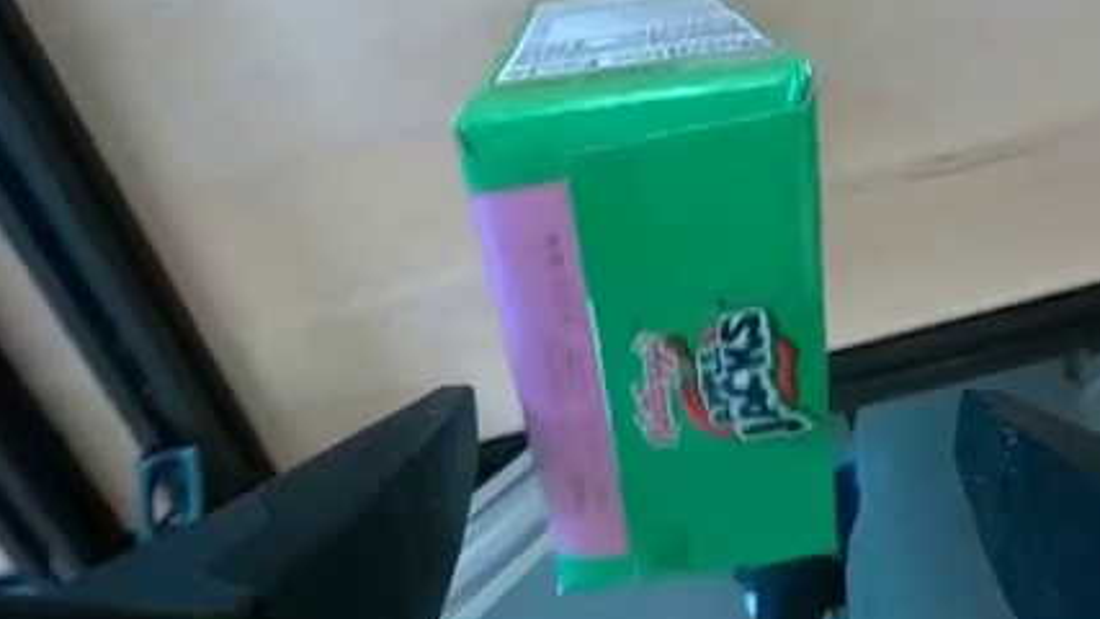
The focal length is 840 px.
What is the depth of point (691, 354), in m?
0.106
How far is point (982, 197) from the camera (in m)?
0.230
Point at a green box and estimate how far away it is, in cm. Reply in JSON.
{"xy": [637, 132], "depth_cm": 9.4}
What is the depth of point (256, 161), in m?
0.220
